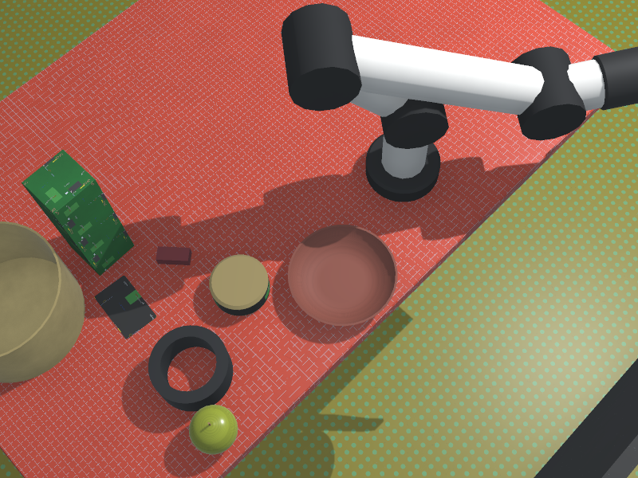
How far away does the bowl at (342, 275) sit from the point where this was shot?
1. 0.340 m
2. 1.159 m
3. 0.628 m
2
Compute the depth of the card at (125, 307) in camera coordinates.
1. 0.316 m
2. 0.604 m
3. 1.153 m
4. 2.200 m
3
Is the surface at (356, 251) in excess of 0.66 m from the lens?
1. Yes
2. No
1
Depth-wise, the surface at (68, 320) or the surface at (332, 34): which comes first?
1. the surface at (68, 320)
2. the surface at (332, 34)
2
The can at (239, 285) is how far from the camera?
1. 2.315 m
2. 4.768 m
3. 0.546 m
4. 1.124 m
4
